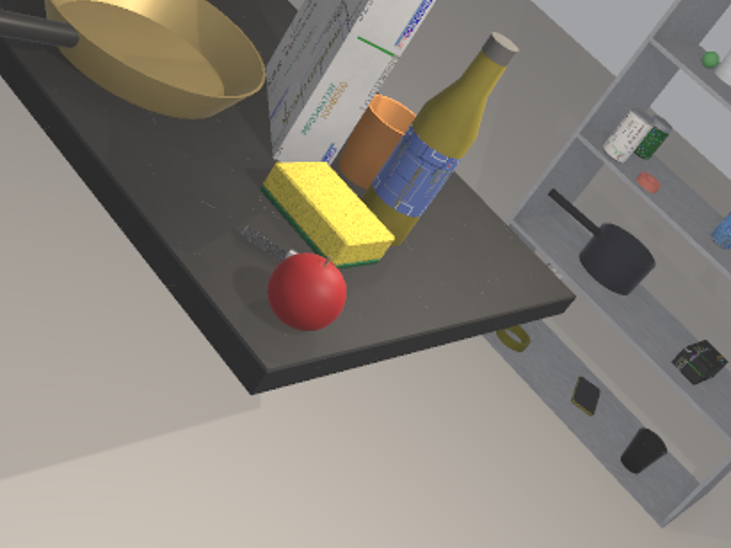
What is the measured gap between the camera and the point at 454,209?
1.282 m

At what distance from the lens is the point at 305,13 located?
122.9 cm

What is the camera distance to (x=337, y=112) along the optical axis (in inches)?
43.91

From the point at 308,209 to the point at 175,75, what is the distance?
0.755 feet

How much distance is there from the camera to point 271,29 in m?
1.393

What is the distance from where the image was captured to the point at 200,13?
48.45 inches

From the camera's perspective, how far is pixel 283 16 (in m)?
1.447

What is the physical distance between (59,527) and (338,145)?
917 mm

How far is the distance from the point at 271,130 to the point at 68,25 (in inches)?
9.59

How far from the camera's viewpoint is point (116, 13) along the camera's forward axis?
1190 mm

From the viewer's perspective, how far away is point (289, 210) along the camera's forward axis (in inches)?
41.63

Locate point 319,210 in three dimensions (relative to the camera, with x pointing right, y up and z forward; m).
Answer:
(-0.043, 0.058, 1.037)

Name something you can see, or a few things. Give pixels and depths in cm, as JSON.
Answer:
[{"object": "sponge", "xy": [326, 214], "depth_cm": 103.8}, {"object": "bottle", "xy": [436, 143], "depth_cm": 106.7}, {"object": "pan", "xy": [130, 31], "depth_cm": 117.7}]

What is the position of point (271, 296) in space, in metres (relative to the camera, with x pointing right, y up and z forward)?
(-0.076, -0.018, 0.912)
